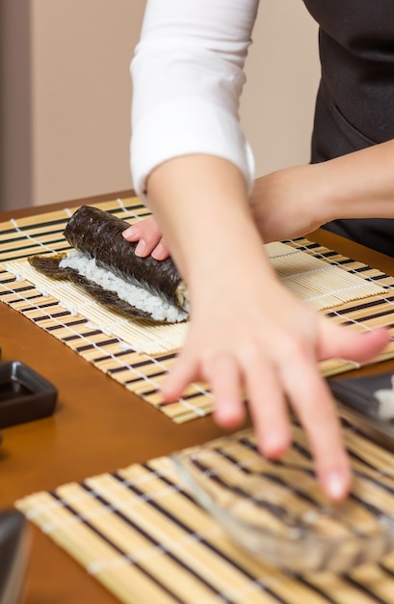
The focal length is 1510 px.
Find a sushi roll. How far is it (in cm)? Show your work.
Location: (116, 269)
Opposite edges: (64, 234), (187, 312)
Span in pixels = √((187 - 64)² + (312 - 234)²) = 146 px
Actual span ≈ 15.0 cm
Distance from the camera = focal length × actual span / span in pixels = 1510 × 15.0 / 146 = 155.1 cm
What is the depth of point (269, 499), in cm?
110.4
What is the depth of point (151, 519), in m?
1.128
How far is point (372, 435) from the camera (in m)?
1.214
